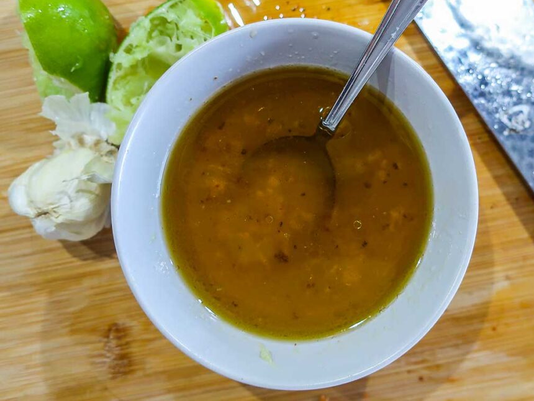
### Camera distance of the sauce in bowl near (285, 206)?
About 22.5 centimeters

### i wonder if the sauce in bowl near (285, 206) is wider than 20 centimeters
(Y/N)
N

### How wide does the white ceramic bowl near (181, 299) measure?
About 12.2 centimeters

### The bowl rim width?
About 11.8 centimeters

### What distance separates the garlic bulb from the camera?
About 23.2 centimeters

